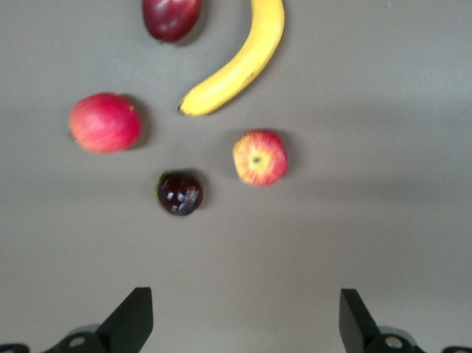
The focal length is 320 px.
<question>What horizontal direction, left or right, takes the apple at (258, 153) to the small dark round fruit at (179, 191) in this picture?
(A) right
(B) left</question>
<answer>B</answer>
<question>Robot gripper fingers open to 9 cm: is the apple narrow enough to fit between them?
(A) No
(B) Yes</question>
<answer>B</answer>
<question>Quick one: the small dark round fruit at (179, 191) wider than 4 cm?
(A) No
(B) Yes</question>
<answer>B</answer>
